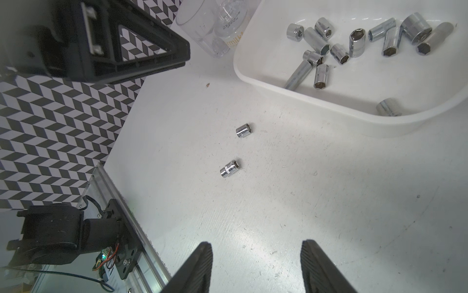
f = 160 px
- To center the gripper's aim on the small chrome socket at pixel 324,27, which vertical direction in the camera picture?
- up
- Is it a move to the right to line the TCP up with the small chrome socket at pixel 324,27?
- yes
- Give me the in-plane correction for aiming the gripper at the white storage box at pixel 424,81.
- right: 18.3 cm; up: 7.3 cm
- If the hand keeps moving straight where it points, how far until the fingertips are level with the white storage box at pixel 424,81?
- 12.1 cm
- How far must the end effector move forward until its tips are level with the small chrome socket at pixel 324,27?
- 21.9 cm
